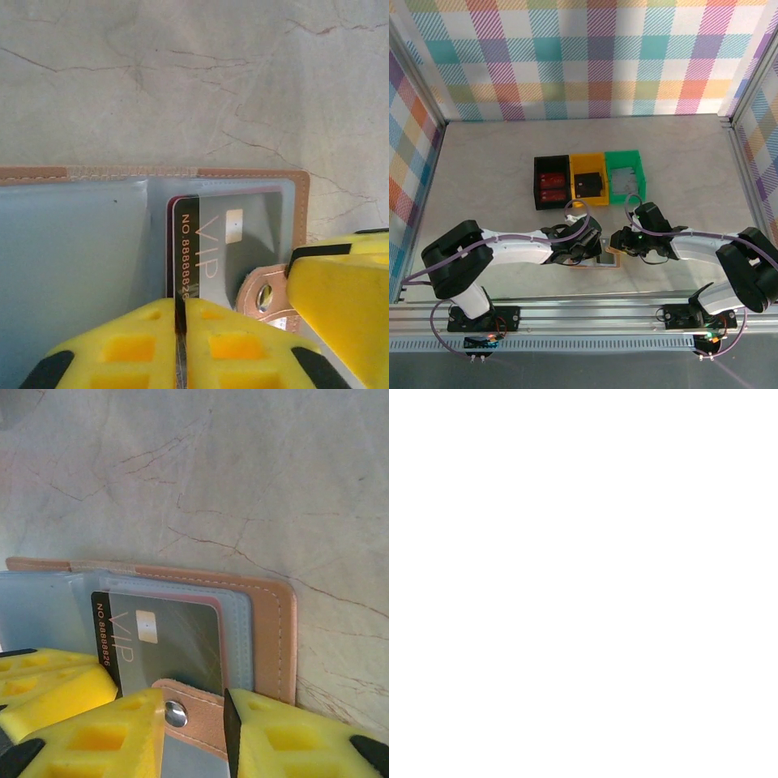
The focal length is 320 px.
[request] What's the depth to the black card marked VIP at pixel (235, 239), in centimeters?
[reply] Roughly 11.1 centimeters from the viewpoint.
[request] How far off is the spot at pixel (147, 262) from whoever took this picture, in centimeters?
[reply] The spot at pixel (147, 262) sits about 10.0 centimeters away.
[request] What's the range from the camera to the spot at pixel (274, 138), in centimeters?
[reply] That's 12.7 centimeters.
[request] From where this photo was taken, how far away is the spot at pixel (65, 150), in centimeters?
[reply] Roughly 8.6 centimeters from the viewpoint.
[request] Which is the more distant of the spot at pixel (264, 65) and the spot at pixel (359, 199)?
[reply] The spot at pixel (359, 199) is farther.
